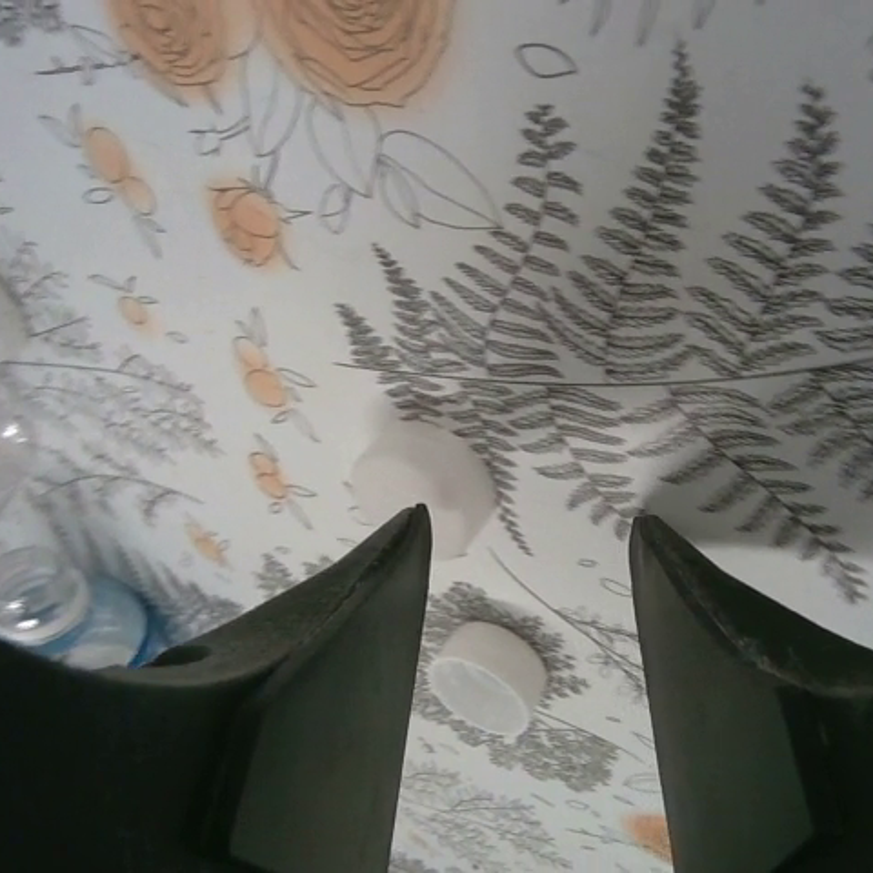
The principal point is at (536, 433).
If the gripper had to move its fingertip point to the bottle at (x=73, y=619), what x, y, z displacement in centimetres along the camera axes (x right, y up, z forward) would that be?
Answer: [-16.8, -4.9, 11.1]
